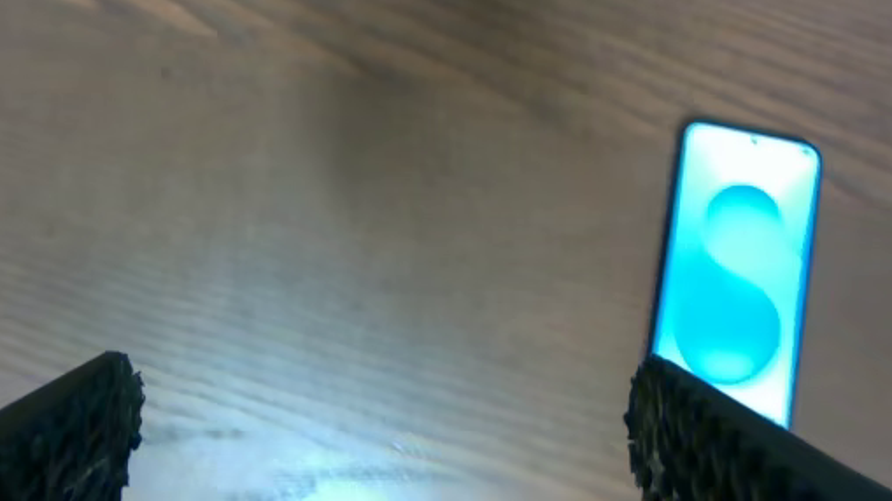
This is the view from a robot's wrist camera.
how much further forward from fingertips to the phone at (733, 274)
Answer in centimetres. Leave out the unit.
16.5

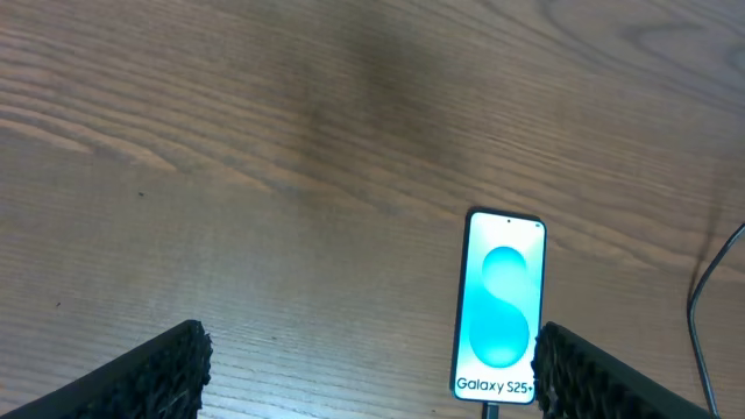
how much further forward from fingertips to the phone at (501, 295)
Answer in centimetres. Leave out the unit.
18.7

